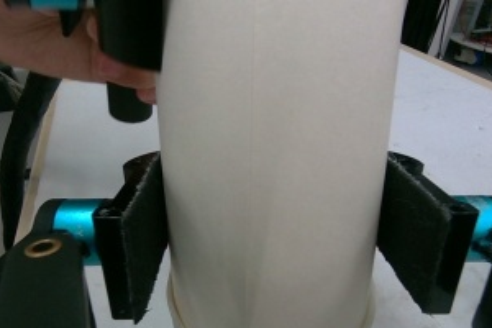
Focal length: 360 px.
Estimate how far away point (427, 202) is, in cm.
8.1
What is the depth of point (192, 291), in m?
0.091
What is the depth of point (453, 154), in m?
0.317
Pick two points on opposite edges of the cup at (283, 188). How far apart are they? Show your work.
Actual size ≈ 5.4 cm
Edges: (164, 176), (381, 199)
Size in pixels = sqrt((381 - 164)^2 + (199 - 176)^2) = 218 px
